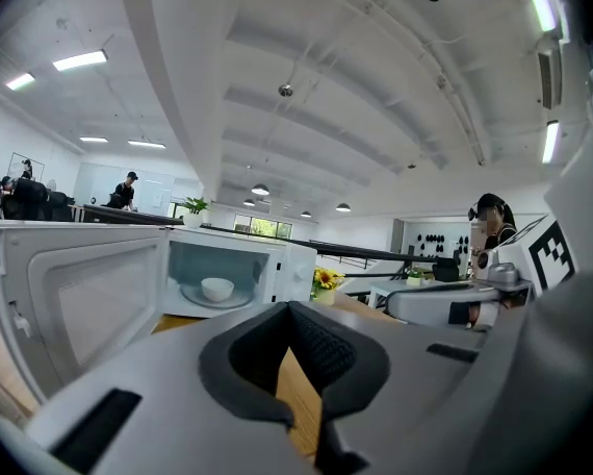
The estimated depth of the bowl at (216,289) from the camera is 0.43 m.
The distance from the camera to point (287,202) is 5.93 m.
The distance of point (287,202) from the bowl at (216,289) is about 5.70 m.
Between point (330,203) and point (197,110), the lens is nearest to point (197,110).
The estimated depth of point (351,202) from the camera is 6.05 m.
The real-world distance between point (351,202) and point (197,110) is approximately 5.76 m.
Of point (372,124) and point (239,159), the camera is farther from point (239,159).
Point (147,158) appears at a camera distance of 3.11 m.
